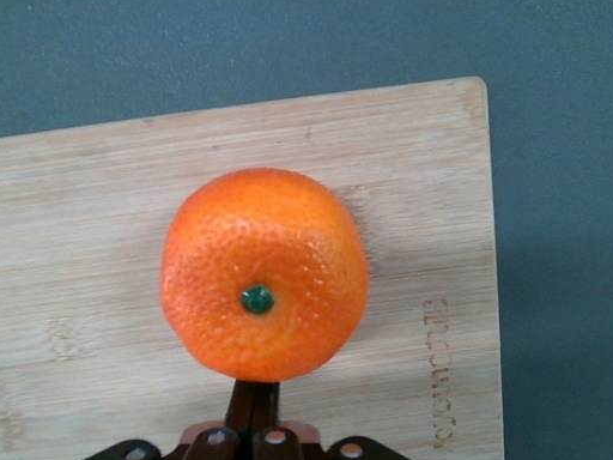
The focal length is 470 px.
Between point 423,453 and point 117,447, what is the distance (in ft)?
0.462

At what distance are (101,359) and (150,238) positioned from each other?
0.056m

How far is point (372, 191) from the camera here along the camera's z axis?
18.2 centimetres

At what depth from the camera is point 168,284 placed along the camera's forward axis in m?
0.132

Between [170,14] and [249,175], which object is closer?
[249,175]

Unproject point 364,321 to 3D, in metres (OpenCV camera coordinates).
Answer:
(0.024, 0.038, 0.190)

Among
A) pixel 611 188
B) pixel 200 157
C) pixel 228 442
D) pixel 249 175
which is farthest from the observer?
pixel 611 188

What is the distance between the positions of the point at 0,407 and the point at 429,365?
0.183 meters

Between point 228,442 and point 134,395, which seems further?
point 134,395

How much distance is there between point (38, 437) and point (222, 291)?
0.444ft

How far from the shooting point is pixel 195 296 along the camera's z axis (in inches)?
5.00

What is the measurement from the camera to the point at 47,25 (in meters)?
0.180

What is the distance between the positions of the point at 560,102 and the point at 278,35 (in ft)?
0.390

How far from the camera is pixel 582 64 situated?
0.639ft

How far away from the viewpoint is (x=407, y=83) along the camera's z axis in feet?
0.629

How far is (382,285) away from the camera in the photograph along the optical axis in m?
0.188

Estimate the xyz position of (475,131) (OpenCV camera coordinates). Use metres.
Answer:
(0.064, -0.037, 0.181)

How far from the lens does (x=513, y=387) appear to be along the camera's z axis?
8.36 inches

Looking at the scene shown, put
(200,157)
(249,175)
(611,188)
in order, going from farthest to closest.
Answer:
(611,188) → (200,157) → (249,175)

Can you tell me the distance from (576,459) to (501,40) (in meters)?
0.194

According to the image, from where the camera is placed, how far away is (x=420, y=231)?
0.608ft

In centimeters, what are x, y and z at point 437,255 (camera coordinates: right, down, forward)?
(5.2, 1.0, 18.7)

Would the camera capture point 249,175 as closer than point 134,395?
Yes
